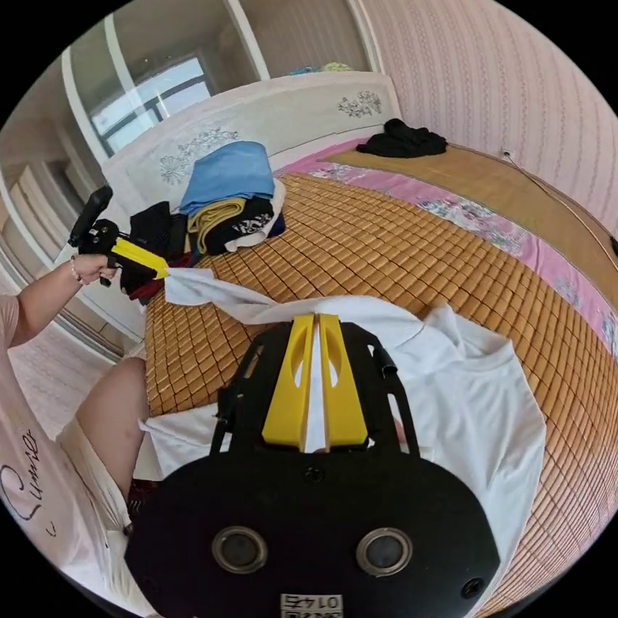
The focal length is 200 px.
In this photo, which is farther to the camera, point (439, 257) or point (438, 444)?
point (439, 257)

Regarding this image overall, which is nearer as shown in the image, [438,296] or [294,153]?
[438,296]

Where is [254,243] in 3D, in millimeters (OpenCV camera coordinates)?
(-125, -150, 443)

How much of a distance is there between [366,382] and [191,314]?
41.7 centimetres

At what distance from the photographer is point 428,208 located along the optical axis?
40.4 centimetres

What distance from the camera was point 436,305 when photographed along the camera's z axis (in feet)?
0.856

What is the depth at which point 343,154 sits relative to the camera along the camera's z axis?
30.61 inches

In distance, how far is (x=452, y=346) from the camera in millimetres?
206

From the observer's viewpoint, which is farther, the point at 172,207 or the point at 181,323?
the point at 172,207

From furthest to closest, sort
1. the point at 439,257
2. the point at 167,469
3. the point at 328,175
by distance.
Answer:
the point at 328,175
the point at 439,257
the point at 167,469

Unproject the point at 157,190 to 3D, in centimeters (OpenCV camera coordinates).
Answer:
(-63.3, -49.7, 62.3)

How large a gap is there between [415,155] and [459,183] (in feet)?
1.007

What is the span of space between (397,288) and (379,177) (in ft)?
1.586

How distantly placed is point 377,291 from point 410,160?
2.357 ft

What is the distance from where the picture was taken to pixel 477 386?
0.178 metres

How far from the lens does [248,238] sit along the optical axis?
0.438 m

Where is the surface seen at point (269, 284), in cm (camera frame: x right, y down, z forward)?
(-7.4, -4.6, 37.1)

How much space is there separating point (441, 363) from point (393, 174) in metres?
0.632

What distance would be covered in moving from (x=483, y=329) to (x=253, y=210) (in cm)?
46.9

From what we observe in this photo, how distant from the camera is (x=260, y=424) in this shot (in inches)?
2.37

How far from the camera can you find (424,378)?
0.207 m

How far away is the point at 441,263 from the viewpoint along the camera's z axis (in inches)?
11.83

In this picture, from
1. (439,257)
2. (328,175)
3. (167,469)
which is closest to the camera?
(167,469)
